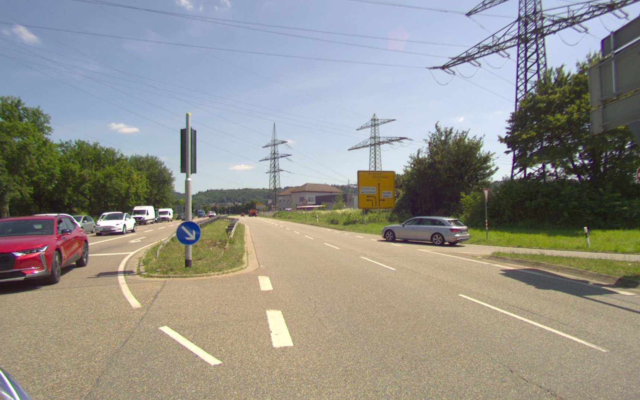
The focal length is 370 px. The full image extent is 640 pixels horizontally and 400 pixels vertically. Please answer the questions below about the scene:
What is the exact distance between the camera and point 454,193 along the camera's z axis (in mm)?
35843

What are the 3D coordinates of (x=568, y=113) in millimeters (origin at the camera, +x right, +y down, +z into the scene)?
(16941, -5705, 26050)

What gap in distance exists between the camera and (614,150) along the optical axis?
26.3 meters

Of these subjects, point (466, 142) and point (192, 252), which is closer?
point (192, 252)

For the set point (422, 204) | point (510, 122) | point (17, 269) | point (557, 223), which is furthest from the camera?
point (422, 204)

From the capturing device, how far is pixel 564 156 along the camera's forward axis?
2376 centimetres

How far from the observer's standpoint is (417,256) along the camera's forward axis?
516 inches

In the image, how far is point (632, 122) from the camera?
9.77 metres

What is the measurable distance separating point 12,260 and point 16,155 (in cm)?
2762

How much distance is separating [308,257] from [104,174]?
4174cm

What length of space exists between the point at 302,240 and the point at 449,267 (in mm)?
10951

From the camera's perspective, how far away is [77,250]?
961 centimetres

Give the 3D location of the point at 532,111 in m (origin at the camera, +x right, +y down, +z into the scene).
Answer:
(15.70, -6.33, 28.10)

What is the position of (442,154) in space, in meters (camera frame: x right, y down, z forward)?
(11.27, -4.03, 34.57)

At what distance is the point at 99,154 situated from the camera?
4533 centimetres

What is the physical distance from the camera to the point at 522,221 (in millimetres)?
25013

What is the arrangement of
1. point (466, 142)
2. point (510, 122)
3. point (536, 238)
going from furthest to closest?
1. point (466, 142)
2. point (510, 122)
3. point (536, 238)

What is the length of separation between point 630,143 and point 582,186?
5.16 meters

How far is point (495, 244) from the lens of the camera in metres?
19.9

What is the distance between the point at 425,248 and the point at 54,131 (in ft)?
155

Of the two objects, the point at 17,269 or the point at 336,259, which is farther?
the point at 336,259

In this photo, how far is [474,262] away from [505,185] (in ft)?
55.7
